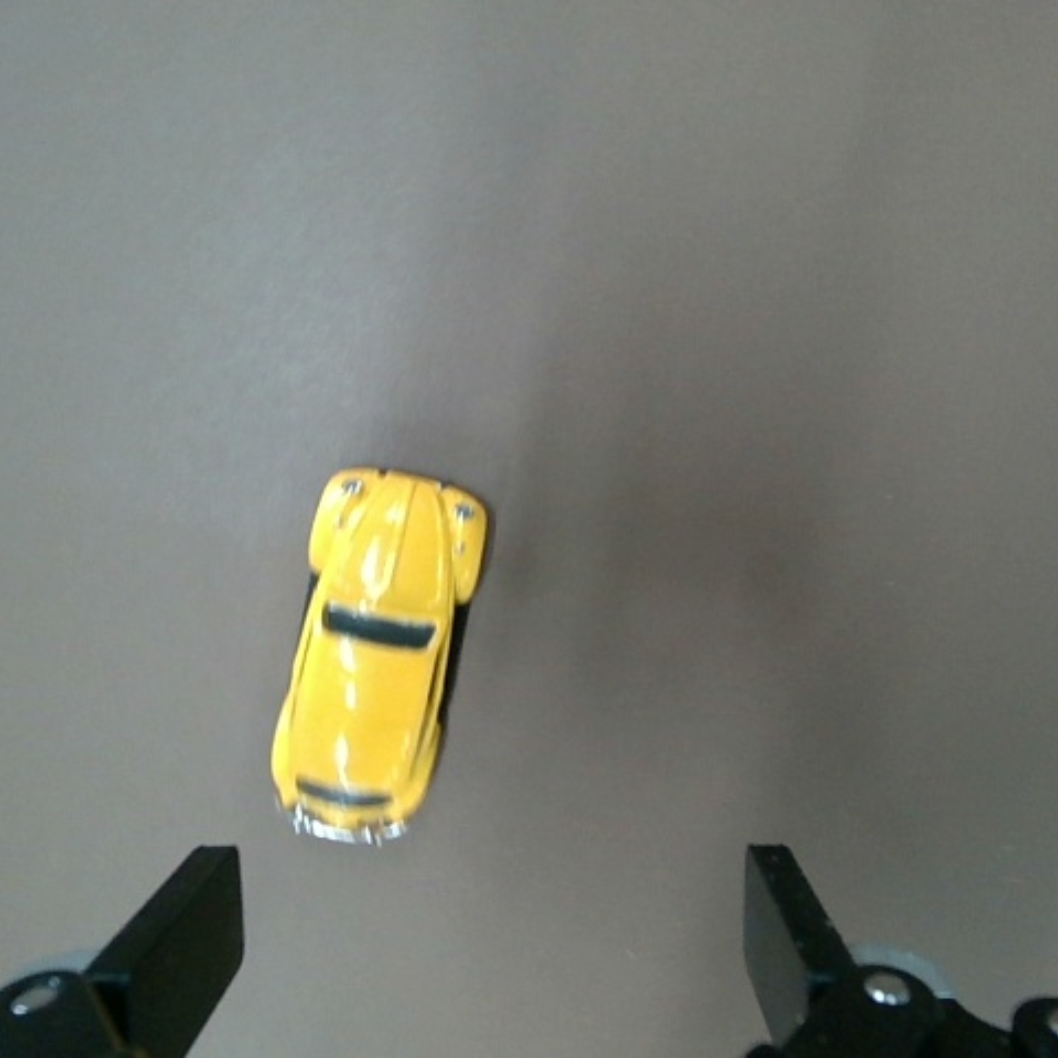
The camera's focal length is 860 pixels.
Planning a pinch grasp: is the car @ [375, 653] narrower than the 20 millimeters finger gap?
No.

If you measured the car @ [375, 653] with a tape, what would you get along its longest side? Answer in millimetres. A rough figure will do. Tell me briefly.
Approximately 108 millimeters.

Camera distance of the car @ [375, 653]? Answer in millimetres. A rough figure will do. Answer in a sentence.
It's about 232 millimeters away.

